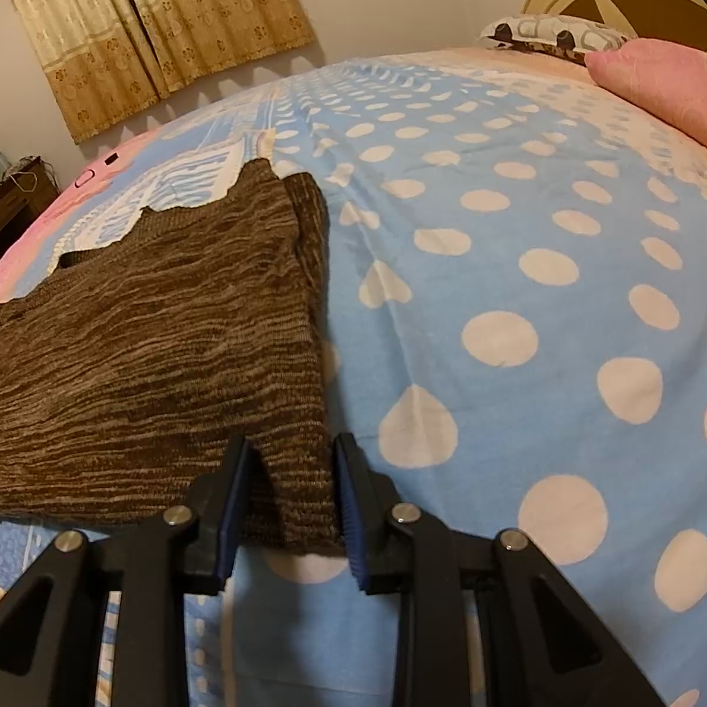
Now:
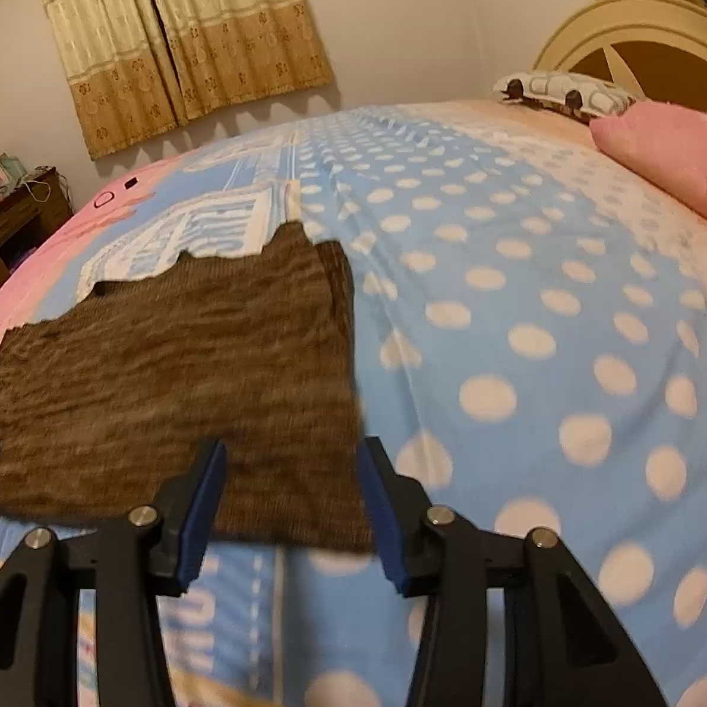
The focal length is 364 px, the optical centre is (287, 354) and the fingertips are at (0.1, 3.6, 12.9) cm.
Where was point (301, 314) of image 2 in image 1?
[260, 250]
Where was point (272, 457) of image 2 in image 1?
[217, 423]
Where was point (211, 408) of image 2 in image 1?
[150, 370]
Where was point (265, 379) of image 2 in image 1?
[212, 328]
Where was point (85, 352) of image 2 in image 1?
[42, 327]
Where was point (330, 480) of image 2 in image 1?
[288, 451]
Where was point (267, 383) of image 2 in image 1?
[214, 333]
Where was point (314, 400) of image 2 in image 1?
[266, 346]
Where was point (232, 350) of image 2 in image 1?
[181, 301]
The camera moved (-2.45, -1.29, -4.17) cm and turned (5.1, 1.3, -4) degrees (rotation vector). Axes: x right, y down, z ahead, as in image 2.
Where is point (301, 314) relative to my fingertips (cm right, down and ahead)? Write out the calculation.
Same point in image 1: (260, 250)
Lens distortion: small
Without the rotation = (260, 250) rotated by (-5.1, -1.3, 4) degrees = (258, 282)
Shift in x = 258 - 301 = -43 px
Pixels from centre = 258 - 287 = -29 px
Depth = (focal length * move right - pixels from centre * move ahead) / shift = (364 * (-2.45) - (-29) * (-4.17)) / (-43) = (-891.8 - 120.93) / (-43) = -1012.73 / (-43) = 23.6 cm
Right of the camera = (x - centre x) * depth / focal length = (301 - 287) * 23.6 / 364 = 0.9 cm
Down from the camera = (y - centre y) * depth / focal length = (314 - 354) * 23.6 / 364 = -2.6 cm
From the fingertips = (right, down, depth) - fingertips = (0.9, -2.6, 23.6) - (0.1, 3.6, 12.9) = (0.8, -6.2, 10.7) cm
Is that point where the fingertips would close? no
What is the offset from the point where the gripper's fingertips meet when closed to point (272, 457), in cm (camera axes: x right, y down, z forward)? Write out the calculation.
Same point in image 1: (217, 423)
Lens distortion: small
Without the rotation = (217, 423) rotated by (-5.1, -1.3, 4) degrees = (201, 452)
Shift in x = 201 - 272 = -71 px
Pixels from centre = 201 - 287 = -86 px
Depth = (focal length * move right - pixels from centre * move ahead) / shift = (364 * (-2.45) - (-86) * (-4.17)) / (-71) = (-891.8 - 358.62) / (-71) = -1250.42 / (-71) = 17.6 cm
Right of the camera = (x - centre x) * depth / focal length = (272 - 287) * 17.6 / 364 = -0.7 cm
Down from the camera = (y - centre y) * depth / focal length = (457 - 354) * 17.6 / 364 = 5.0 cm
From the fingertips = (right, down, depth) - fingertips = (-0.7, 5.0, 17.6) - (0.1, 3.6, 12.9) = (-0.8, 1.4, 4.7) cm
Is that point where the fingertips would close? no
